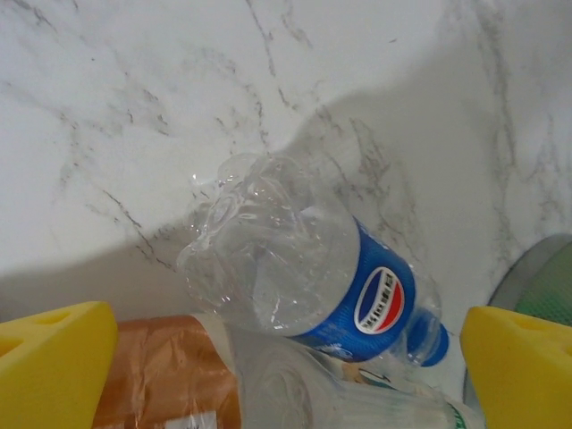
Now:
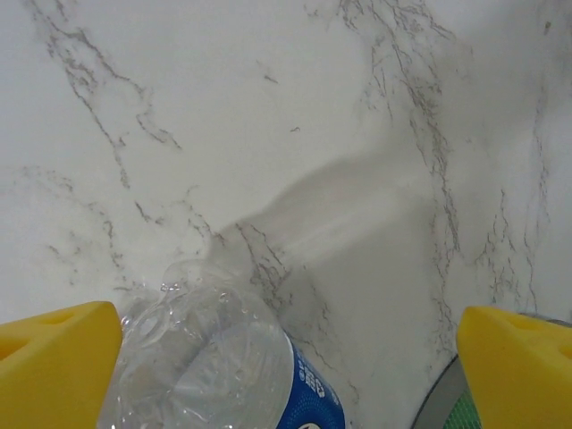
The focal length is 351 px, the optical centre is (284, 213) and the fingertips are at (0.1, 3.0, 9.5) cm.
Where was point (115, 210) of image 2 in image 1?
[264, 93]
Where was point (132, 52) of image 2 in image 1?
out of view
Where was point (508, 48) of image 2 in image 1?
out of view
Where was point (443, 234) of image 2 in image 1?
[503, 150]
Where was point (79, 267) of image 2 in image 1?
[237, 139]
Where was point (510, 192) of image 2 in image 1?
[556, 119]
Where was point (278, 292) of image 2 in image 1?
[379, 183]
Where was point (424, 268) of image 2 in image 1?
[487, 176]
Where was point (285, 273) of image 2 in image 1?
[385, 166]
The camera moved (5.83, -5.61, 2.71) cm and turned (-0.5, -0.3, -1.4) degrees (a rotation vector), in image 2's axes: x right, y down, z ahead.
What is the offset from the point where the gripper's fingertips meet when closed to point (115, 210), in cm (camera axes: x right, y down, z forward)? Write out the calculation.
In image 1: (264, 93)
Lens distortion: small
Without the rotation = (264, 93) rotated by (0.5, 0.3, 1.4) degrees = (269, 89)
Disparity in x = 269 - 115 = 154 px
Pixels from centre = 269 - 284 = -15 px
Depth = (focal length * move right - pixels from centre * move ahead) / disparity = (351 * 5.83 - (-15) * 2.71) / 154 = (2046.33 - (-40.65)) / 154 = 2086.98 / 154 = 13.6 cm
Right of the camera = (x - centre x) * depth / focal length = (115 - 284) * 13.6 / 351 = -6.5 cm
Down from the camera = (y - centre y) * depth / focal length = (210 - 213) * 13.6 / 351 = -0.1 cm
From the fingertips = (right, down, depth) - fingertips = (-6.5, -0.1, 13.6) - (0.1, 3.0, 9.5) = (-6.6, -3.1, 4.1) cm
Between the fingers? no
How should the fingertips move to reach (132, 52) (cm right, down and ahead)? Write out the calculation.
In image 1: out of view, so can't triangulate
Estimated depth ~ 12.9 cm
Right of the camera = (x - centre x) * depth / focal length = (132 - 284) * 12.9 / 351 = -5.6 cm
Down from the camera = (y - centre y) * depth / focal length = (52 - 213) * 12.9 / 351 = -5.9 cm
From the fingertips = (right, down, depth) - fingertips = (-5.6, -5.9, 12.9) - (0.1, 3.0, 9.5) = (-5.7, -8.9, 3.4) cm
Between the fingers? no
